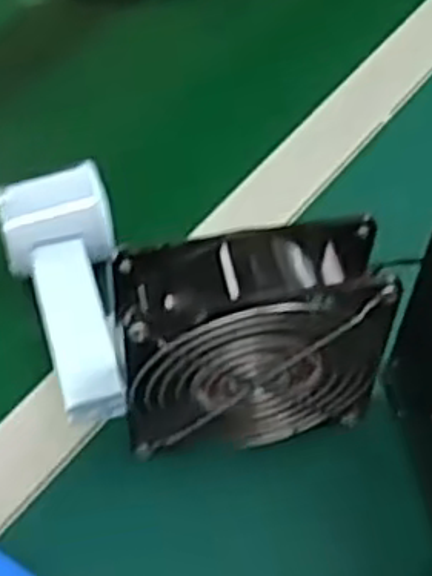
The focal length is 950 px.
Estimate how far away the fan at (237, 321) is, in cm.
43.4
